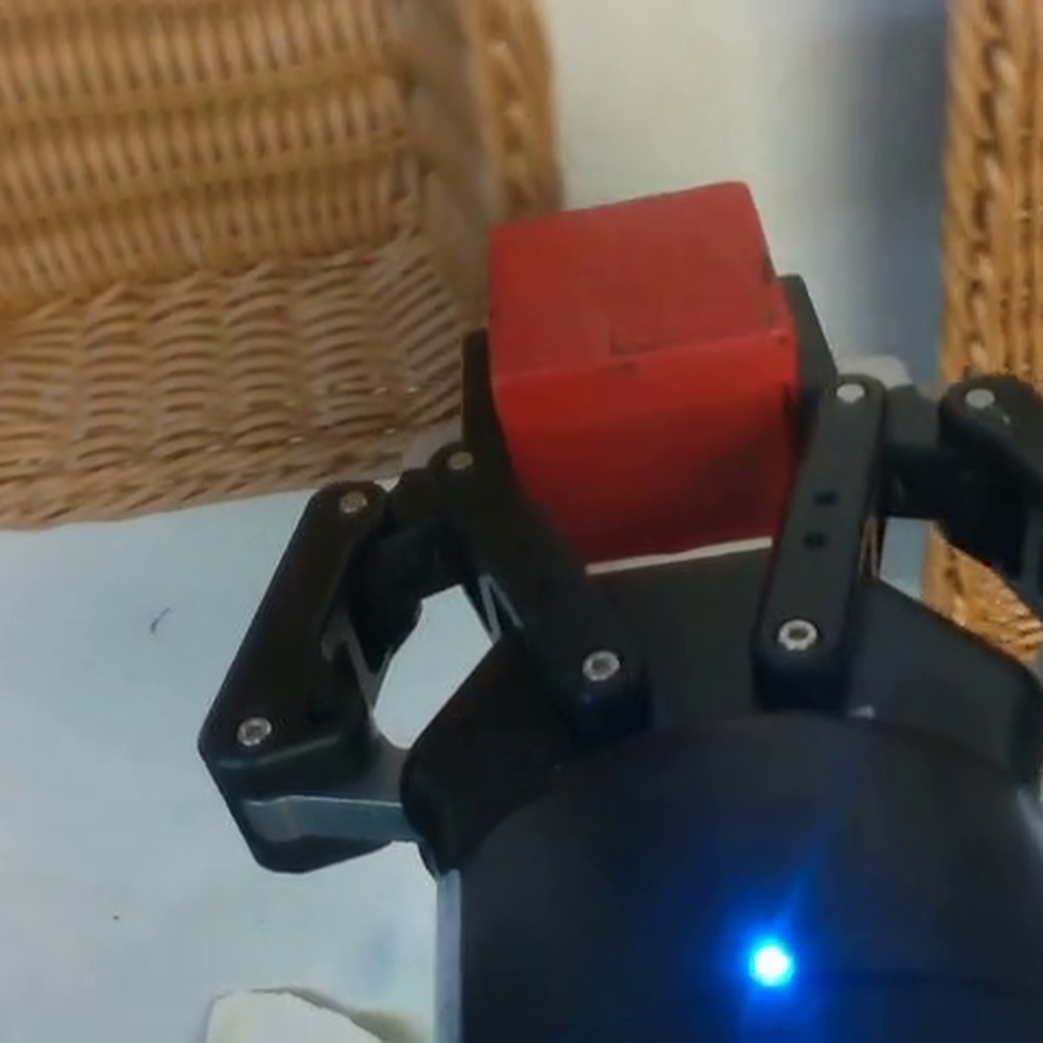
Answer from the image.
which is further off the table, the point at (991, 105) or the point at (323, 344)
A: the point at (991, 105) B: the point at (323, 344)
A

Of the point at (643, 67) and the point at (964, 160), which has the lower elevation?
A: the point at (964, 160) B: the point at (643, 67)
B

